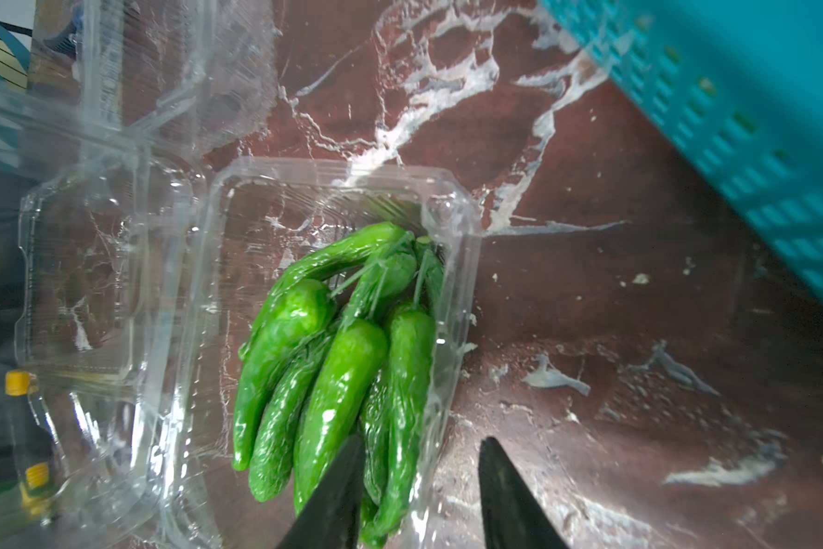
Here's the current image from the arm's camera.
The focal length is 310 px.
Question: To reach the teal basket at pixel <743, 122>, does the small green pepper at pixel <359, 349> need to go left or right, judging by the image?
Answer: right

Question: When the teal basket at pixel <743, 122> is moved over to the small green pepper, does it end up farther from the camera or closer to it?
Answer: farther

Question: Judging by the image, which way, down or up, should the small green pepper go to reach the teal basket at pixel <743, 122>?
Answer: up

